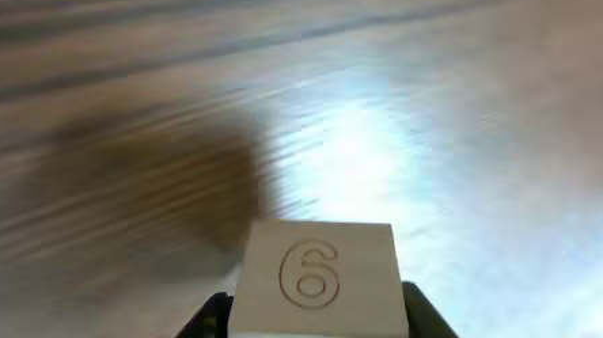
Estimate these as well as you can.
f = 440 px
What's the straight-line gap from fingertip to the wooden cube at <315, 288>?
I'd put it at 25 millimeters.

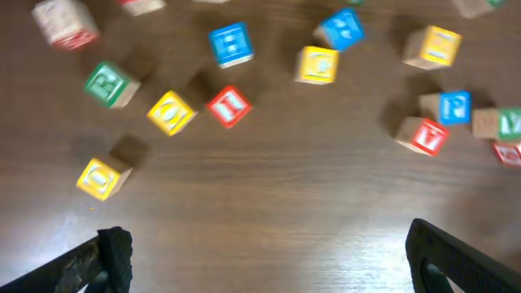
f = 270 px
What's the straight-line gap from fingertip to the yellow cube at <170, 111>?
I'd put it at 180 millimeters.

